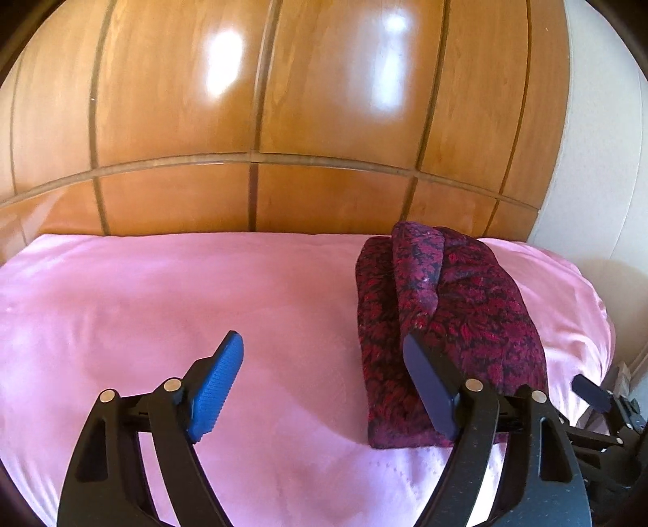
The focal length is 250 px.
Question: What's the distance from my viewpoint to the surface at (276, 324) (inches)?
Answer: 11.5 inches

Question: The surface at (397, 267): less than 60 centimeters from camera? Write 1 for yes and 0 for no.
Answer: 1

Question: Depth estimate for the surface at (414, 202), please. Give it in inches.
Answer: 24.6 inches

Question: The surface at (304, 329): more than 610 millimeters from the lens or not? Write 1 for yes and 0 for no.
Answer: 0

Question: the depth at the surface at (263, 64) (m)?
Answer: 0.340 meters

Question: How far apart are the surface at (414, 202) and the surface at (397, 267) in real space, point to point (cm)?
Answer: 45.5 centimeters

